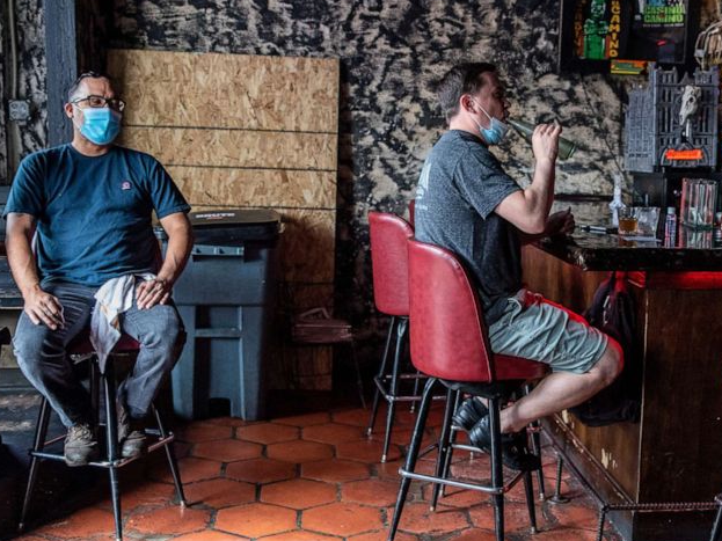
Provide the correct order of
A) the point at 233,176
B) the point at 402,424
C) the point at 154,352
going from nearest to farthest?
1. the point at 154,352
2. the point at 402,424
3. the point at 233,176

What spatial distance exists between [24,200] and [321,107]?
92.8 inches

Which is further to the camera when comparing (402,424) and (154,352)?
(402,424)

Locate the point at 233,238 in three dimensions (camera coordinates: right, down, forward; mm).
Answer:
(-635, -164, 4618)

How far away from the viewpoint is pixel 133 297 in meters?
3.43

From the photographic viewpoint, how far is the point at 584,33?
18.0ft

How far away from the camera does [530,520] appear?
130 inches

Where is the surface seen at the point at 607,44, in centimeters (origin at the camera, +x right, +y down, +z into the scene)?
(153, -140, 550)

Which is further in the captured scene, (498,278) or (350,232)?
(350,232)

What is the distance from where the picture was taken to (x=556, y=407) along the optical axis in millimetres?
3036

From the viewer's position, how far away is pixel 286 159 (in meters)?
5.47

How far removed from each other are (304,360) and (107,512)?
199 centimetres

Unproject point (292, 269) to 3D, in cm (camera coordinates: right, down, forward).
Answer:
(-41, -1, 552)

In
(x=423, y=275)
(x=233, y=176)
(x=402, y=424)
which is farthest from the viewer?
(x=233, y=176)

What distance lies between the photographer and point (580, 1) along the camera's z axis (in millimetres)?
5478

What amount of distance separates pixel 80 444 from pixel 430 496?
1.34 m

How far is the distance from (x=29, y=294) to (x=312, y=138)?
2461 mm

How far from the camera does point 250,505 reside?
358cm

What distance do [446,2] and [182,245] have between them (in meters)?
2.67

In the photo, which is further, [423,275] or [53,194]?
[53,194]

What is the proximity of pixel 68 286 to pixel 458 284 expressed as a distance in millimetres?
1569

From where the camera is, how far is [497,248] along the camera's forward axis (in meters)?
3.02

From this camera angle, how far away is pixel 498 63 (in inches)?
218
